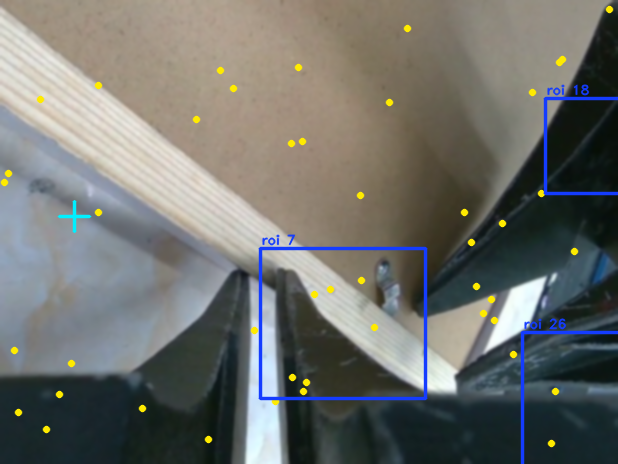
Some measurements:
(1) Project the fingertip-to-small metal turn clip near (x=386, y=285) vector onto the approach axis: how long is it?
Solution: 2.3 cm in the pointing direction.
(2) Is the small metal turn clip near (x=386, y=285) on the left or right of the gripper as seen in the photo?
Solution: For the small metal turn clip near (x=386, y=285), it's right.
